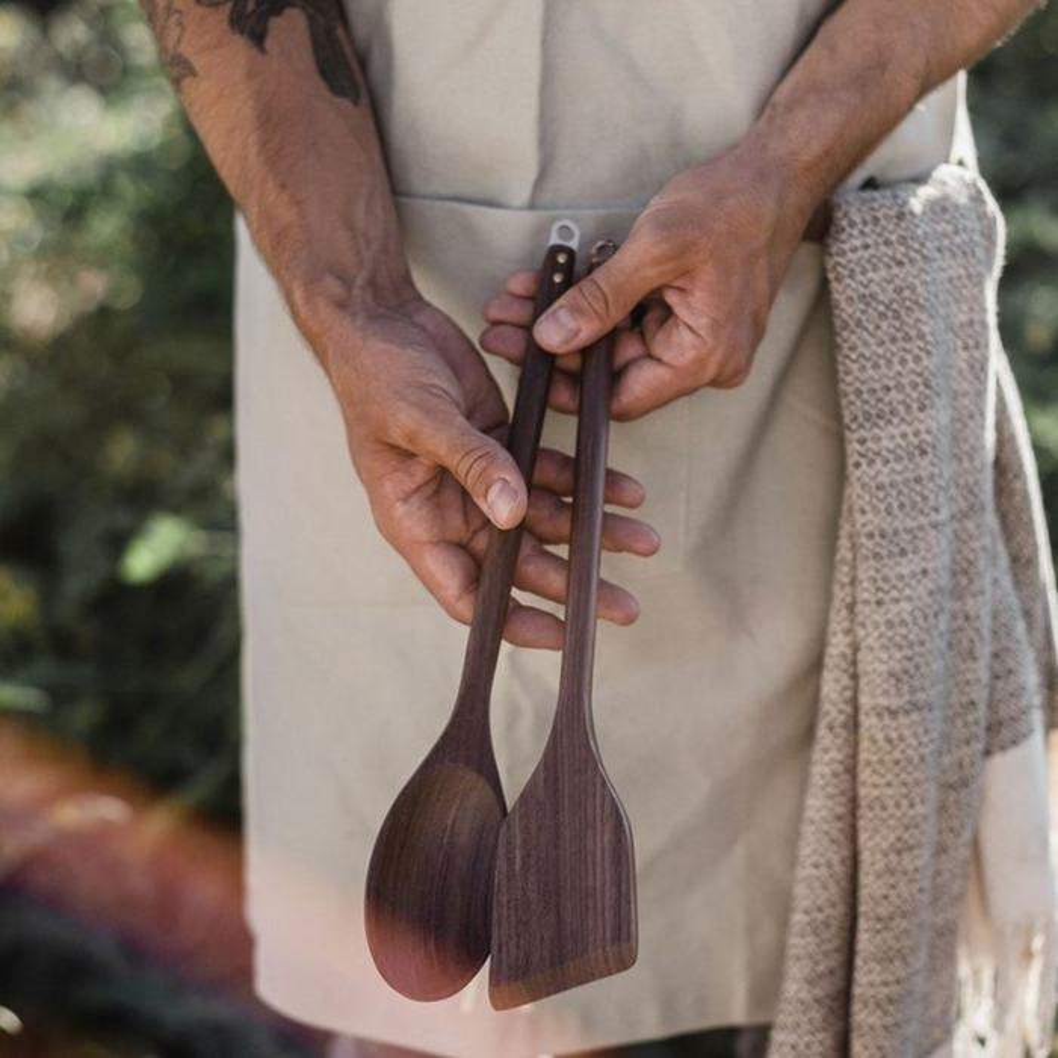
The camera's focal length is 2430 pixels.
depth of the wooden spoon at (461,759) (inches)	37.8
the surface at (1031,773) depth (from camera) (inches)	44.5
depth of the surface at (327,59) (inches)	43.2
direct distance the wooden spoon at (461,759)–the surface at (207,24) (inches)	14.5
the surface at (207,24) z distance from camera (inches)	43.4
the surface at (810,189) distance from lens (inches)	41.7
